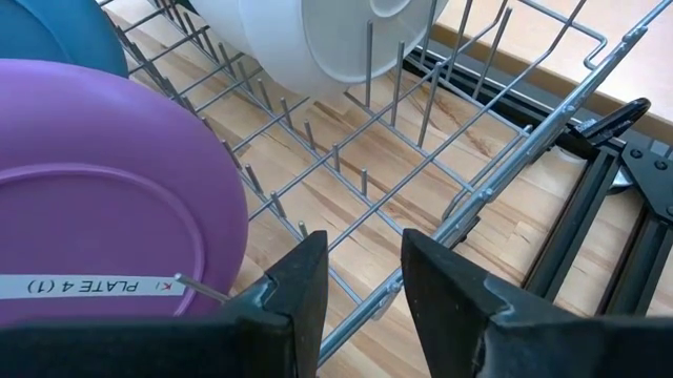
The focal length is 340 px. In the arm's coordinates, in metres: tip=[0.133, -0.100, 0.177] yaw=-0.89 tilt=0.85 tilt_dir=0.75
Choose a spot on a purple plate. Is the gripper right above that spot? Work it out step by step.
Purple plate: at (124, 210)
Where the gripper would land: (369, 321)
Gap right in the image ≈ -0.110 m
Gap up in the image ≈ 0.029 m
Image right, in the arm's axes = (cos(yaw), sin(yaw)) = (cos(-0.89), sin(-0.89)) = (0.629, -0.777)
Image up, in the arm's axes = (-sin(yaw), cos(yaw)) = (0.777, 0.629)
Move = gap right × image right + gap up × image up = -0.110 × (0.629, -0.777) + 0.029 × (0.777, 0.629) = (-0.047, 0.104) m
Goal = tip + move = (0.133, -0.100) + (-0.047, 0.104) = (0.086, 0.004) m
Distance to move = √((-0.047)² + 0.104²) = 0.114 m
Lined up (within 0.02 m)? 0.114 ≥ 0.02, so no
